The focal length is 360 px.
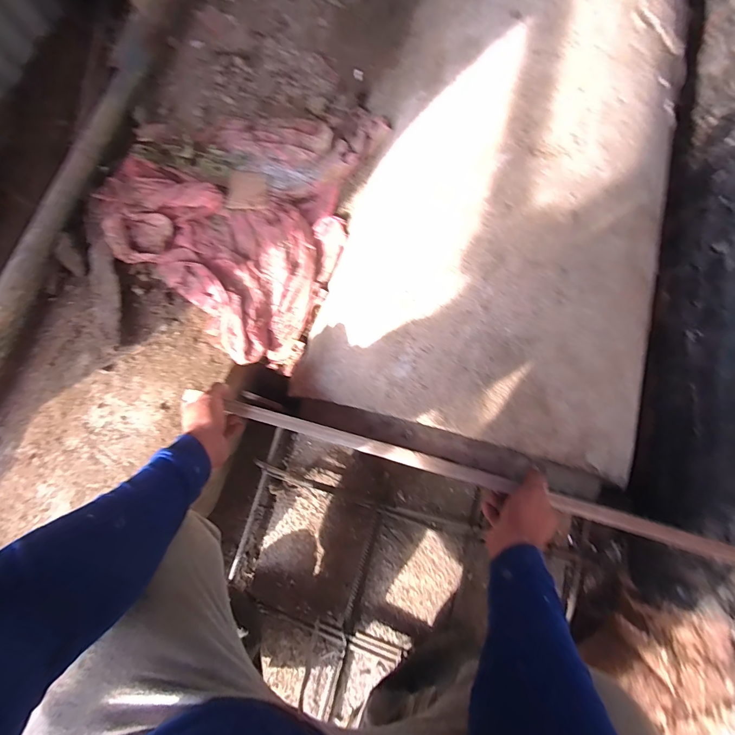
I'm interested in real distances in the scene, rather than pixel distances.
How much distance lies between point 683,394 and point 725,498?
0.178 metres

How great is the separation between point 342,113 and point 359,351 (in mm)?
620

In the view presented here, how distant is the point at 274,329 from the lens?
734mm

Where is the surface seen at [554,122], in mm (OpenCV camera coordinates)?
(315, -413, 603)

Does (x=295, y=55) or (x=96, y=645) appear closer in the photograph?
(x=96, y=645)

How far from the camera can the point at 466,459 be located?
533mm

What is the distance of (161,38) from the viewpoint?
0.871 m

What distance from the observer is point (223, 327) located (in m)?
0.703

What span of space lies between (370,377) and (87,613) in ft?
1.345

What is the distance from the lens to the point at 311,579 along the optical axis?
2.452 ft

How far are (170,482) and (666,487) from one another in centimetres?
79.2

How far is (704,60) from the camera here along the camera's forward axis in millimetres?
803

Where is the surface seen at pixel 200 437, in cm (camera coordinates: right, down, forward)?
(-22.9, 9.6, 49.2)

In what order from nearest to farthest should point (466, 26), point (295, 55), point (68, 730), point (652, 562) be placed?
point (68, 730), point (652, 562), point (466, 26), point (295, 55)

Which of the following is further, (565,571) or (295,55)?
(295,55)

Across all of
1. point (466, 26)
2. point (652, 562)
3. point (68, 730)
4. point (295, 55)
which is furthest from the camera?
point (295, 55)

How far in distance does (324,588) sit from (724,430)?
2.601 ft

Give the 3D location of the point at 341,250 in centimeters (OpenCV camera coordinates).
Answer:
(-5.5, -24.4, 74.9)

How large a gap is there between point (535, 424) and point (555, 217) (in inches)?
13.03

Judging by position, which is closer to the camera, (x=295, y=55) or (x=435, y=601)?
(x=435, y=601)

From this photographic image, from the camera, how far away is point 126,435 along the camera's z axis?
0.679m

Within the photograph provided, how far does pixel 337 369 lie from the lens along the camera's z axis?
24.41 inches

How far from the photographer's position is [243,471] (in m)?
0.812
